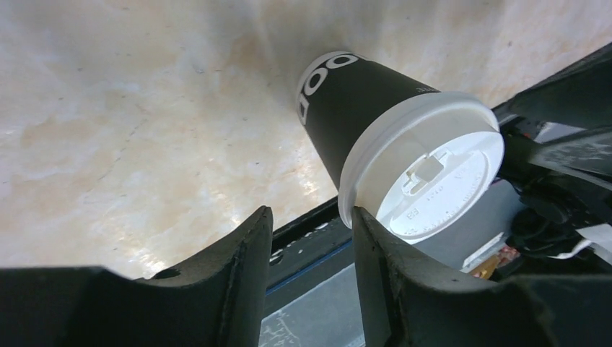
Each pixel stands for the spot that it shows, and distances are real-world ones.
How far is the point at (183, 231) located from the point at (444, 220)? about 0.194 m
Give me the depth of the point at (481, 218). about 0.616 m
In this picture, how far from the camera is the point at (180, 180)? about 0.219 m
